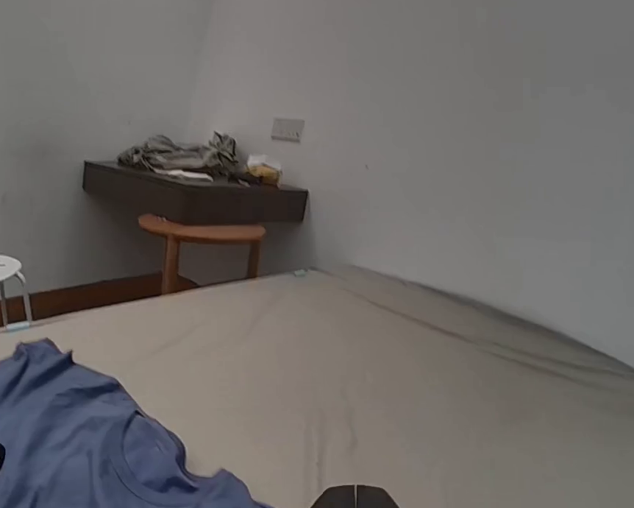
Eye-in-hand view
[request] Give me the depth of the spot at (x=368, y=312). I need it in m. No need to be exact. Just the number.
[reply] 1.13
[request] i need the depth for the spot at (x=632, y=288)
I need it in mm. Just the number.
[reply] 1029
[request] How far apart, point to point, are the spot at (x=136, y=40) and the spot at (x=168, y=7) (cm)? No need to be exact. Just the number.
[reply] 26
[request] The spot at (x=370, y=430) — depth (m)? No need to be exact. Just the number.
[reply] 0.60
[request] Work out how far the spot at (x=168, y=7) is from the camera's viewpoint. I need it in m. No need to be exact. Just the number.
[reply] 1.93
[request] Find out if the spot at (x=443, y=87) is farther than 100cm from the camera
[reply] yep
